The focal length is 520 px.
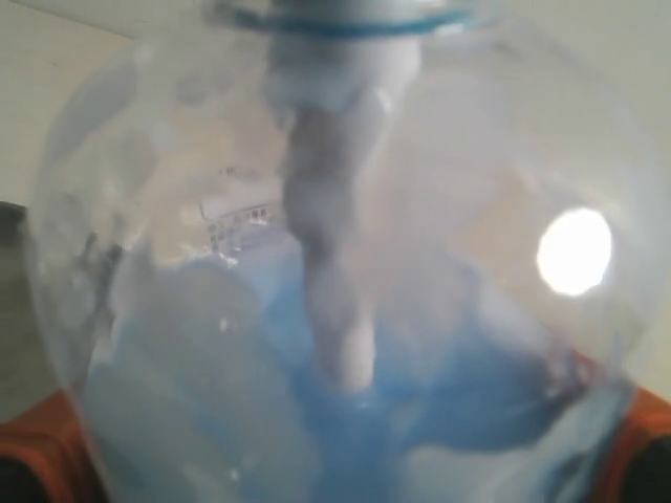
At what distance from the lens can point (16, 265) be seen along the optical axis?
0.26 metres

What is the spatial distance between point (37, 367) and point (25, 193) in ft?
0.41

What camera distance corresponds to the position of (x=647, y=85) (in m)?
0.41

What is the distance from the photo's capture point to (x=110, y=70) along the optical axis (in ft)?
1.39

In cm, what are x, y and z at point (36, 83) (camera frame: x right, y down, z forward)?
(-22.4, -11.2, 39.3)

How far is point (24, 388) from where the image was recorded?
21.5 cm

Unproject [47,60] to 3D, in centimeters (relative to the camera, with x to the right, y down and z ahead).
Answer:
(-23.1, -13.8, 42.1)

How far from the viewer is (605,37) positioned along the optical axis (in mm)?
389

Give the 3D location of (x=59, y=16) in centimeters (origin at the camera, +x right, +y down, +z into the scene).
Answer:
(-25.1, -19.7, 47.7)

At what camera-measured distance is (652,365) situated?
30.7 centimetres

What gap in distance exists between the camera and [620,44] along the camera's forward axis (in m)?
0.39

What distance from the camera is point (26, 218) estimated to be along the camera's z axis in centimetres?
27.3

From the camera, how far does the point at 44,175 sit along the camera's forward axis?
31.6 centimetres
